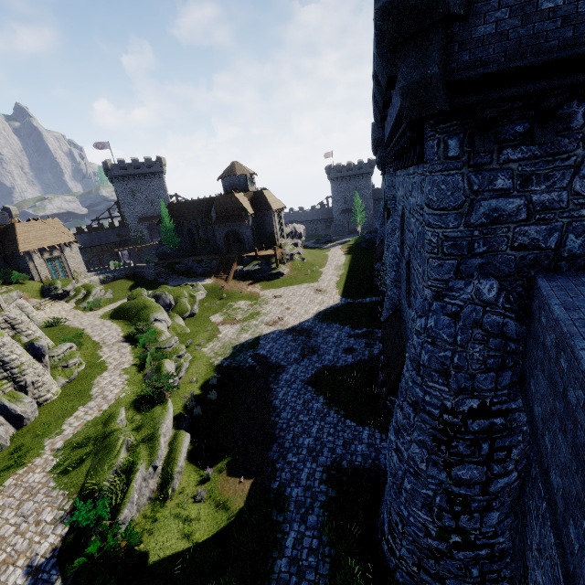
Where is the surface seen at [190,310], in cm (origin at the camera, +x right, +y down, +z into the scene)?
(-1185, 207, 3400)

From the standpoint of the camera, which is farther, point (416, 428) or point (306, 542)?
point (306, 542)

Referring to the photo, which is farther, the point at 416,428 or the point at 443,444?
the point at 416,428

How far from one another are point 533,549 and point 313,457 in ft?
30.6

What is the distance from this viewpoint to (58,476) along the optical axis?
1292 cm

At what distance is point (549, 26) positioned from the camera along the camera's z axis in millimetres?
4766

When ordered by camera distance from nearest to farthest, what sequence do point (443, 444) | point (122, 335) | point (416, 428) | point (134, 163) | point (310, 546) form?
point (443, 444) → point (416, 428) → point (310, 546) → point (122, 335) → point (134, 163)

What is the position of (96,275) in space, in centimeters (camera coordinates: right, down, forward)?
(-2964, -256, 4422)

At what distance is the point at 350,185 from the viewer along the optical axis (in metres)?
72.4

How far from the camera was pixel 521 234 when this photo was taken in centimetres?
631

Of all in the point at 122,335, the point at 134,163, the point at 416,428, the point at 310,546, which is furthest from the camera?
the point at 134,163

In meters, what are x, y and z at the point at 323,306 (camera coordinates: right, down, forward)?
(3.41, 1.58, 32.53)

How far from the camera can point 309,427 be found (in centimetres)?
1670

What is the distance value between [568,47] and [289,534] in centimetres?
1607

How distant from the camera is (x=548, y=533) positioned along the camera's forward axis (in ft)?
20.0

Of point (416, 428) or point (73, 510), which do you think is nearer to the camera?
point (416, 428)

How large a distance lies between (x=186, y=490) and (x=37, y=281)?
3560cm

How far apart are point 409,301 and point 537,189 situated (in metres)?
5.55

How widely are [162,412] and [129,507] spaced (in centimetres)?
454

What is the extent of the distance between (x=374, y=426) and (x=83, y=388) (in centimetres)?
1835

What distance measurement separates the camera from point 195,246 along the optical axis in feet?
173

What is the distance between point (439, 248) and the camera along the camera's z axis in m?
6.87

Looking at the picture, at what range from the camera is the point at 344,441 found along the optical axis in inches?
615
